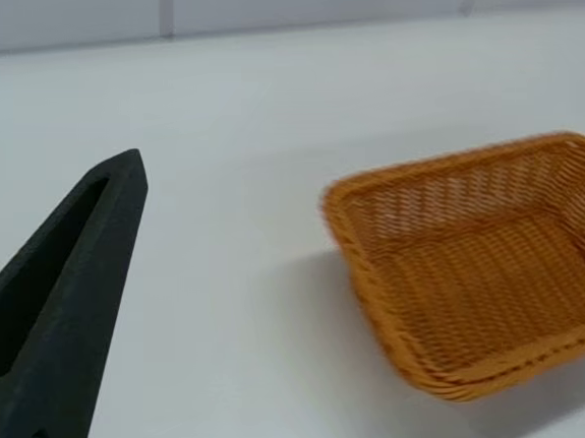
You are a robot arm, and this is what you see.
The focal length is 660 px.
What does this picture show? An empty woven basket sits on a plain white surface, with a dark gripper finger at the left edge.
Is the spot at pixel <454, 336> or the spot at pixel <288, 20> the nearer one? The spot at pixel <454, 336>, I think.
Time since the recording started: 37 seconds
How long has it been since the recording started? 37 seconds
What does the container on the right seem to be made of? It seems to be made of woven wicker or a similar woven material.
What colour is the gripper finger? Black or dark grey
